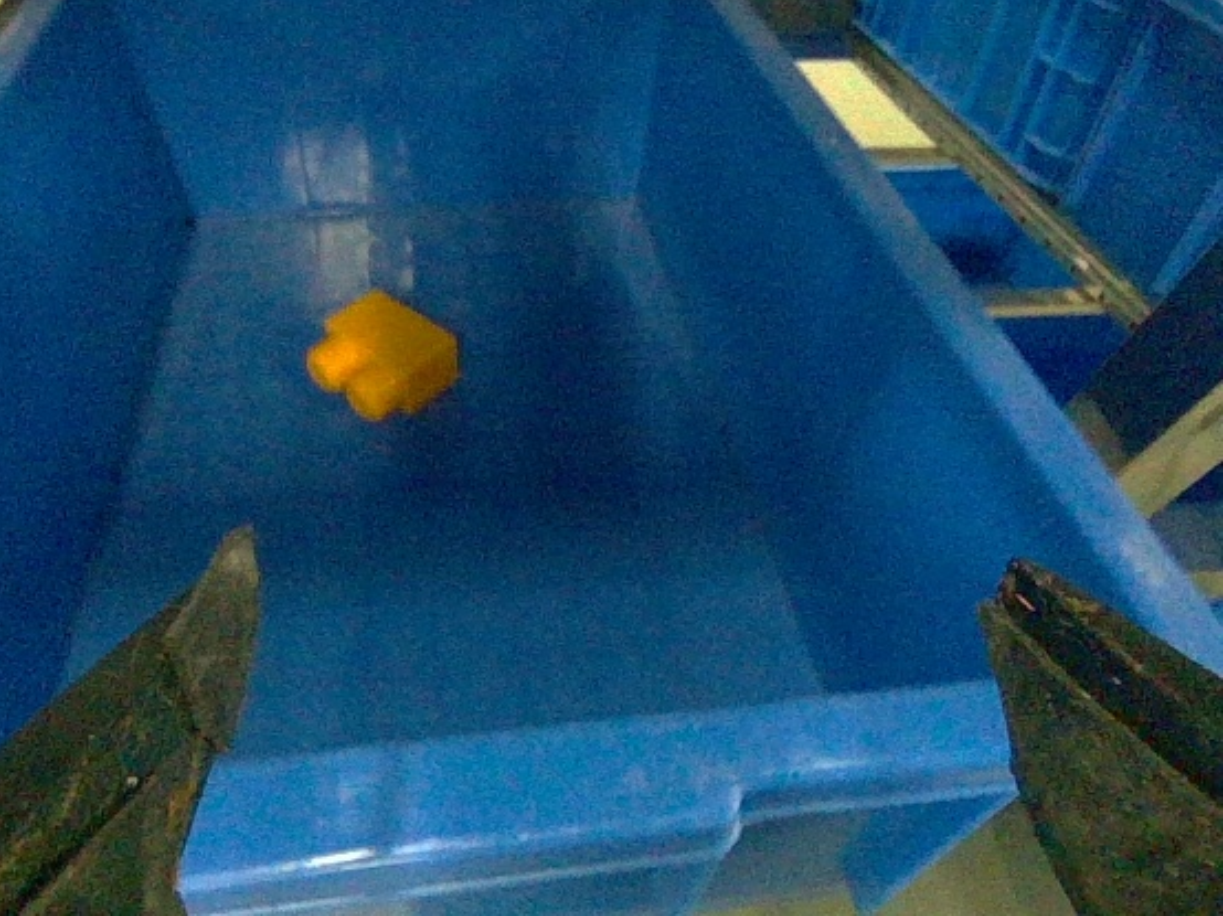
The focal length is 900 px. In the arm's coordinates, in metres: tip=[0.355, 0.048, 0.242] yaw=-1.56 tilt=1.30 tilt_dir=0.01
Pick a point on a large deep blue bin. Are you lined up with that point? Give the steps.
Large deep blue bin: pixel (475, 793)
Going straight down, the gripper lands at: (591, 837)
Error right in the image ≈ -0.020 m
Error up in the image ≈ 0.007 m
Image right, in the arm's axes = (cos(yaw), sin(yaw)) = (cos(-1.56), sin(-1.56)) = (0.011, -1.000)
Image up, in the arm's axes = (-sin(yaw), cos(yaw)) = (1.000, 0.011)
Move = error right × image right + error up × image up = -0.020 × (0.011, -1.000) + 0.007 × (1.000, 0.011) = (0.007, 0.020) m
New position = tip + move = (0.355, 0.048) + (0.007, 0.020) = (0.362, 0.068) m
Length of the move = √(0.007² + 0.020²) = 0.021 m
Lined up (within 0.02 m)? 0.021 ≥ 0.02, so no
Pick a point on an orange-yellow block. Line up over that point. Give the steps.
Orange-yellow block: pixel (383, 354)
Going straight down, the gripper lands at: (591, 837)
Error right in the image ≈ -0.086 m
Error up in the image ≈ 0.281 m
Image right, in the arm's axes = (cos(yaw), sin(yaw)) = (cos(-1.56), sin(-1.56)) = (0.011, -1.000)
Image up, in the arm's axes = (-sin(yaw), cos(yaw)) = (1.000, 0.011)
Move = error right × image right + error up × image up = -0.086 × (0.011, -1.000) + 0.281 × (1.000, 0.011) = (0.280, 0.089) m
New position = tip + move = (0.355, 0.048) + (0.280, 0.089) = (0.635, 0.137) m
Length of the move = √(0.280² + 0.089²) = 0.294 m
Lined up to begin with (within 0.02 m)? 0.294 ≥ 0.02, so no
